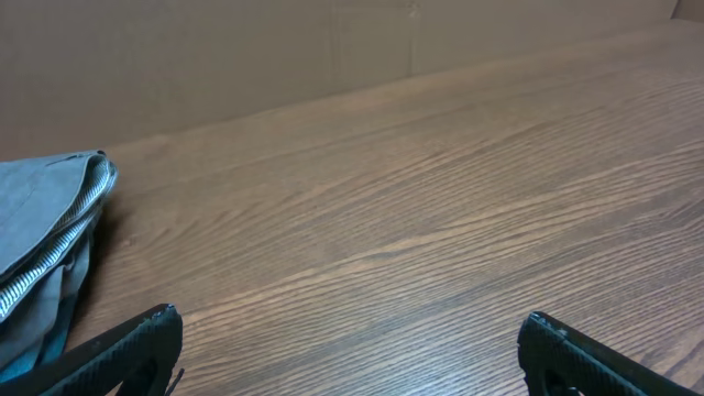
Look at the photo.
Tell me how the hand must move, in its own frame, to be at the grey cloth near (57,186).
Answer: 25.0 centimetres left, then 5.0 centimetres down, then 20.2 centimetres forward
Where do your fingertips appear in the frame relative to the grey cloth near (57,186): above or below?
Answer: Below
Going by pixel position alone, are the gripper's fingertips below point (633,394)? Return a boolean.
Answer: False
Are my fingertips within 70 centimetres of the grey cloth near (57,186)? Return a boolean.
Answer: True
